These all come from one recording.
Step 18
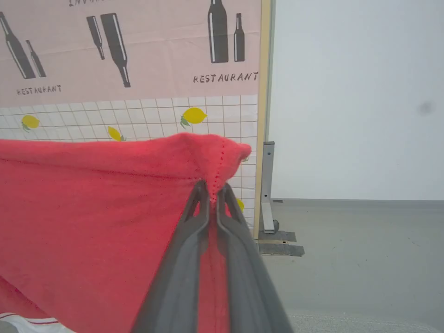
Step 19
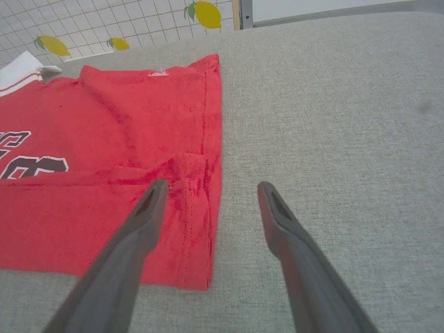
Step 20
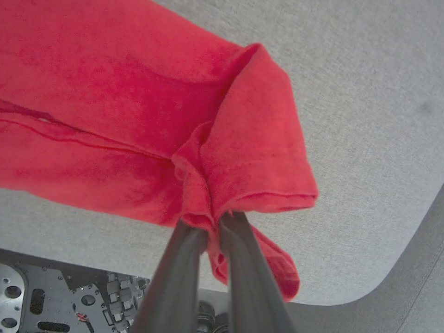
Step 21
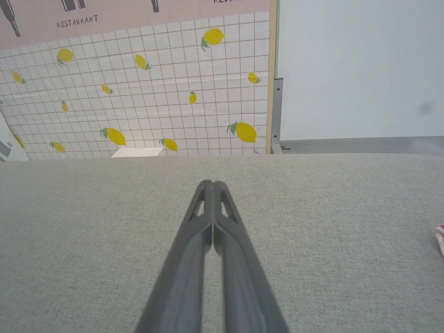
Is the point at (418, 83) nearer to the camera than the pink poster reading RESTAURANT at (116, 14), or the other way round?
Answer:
pink poster reading RESTAURANT at (116, 14)
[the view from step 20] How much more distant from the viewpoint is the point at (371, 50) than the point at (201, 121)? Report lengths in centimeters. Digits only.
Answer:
3.5
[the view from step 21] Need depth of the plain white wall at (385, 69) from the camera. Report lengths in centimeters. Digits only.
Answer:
95.0
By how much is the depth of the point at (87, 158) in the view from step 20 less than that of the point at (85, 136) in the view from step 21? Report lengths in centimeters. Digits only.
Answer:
89.6
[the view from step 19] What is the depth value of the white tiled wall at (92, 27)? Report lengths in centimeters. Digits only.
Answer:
76.2
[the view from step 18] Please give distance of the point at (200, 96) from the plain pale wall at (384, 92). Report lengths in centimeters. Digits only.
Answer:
60.4
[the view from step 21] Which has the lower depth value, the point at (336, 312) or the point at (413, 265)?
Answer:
point at (336, 312)
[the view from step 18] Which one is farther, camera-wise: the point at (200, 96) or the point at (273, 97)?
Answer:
point at (273, 97)
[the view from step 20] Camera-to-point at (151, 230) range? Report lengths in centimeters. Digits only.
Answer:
18.9
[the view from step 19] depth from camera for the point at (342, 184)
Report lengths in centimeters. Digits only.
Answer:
16.9
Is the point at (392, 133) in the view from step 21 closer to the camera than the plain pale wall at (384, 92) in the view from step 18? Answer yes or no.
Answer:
No.
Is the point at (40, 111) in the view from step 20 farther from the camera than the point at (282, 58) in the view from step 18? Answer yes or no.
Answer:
No.
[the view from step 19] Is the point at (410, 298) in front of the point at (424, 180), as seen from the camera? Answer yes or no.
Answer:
Yes.
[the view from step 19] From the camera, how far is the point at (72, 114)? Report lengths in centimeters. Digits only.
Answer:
24.5
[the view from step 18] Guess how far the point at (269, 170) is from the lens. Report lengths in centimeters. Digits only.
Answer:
95.5
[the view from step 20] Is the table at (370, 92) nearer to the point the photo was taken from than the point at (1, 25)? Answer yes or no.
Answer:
No.
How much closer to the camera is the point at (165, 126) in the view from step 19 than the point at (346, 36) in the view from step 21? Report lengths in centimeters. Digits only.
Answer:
68.7
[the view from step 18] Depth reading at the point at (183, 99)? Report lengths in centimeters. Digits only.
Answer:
66.4
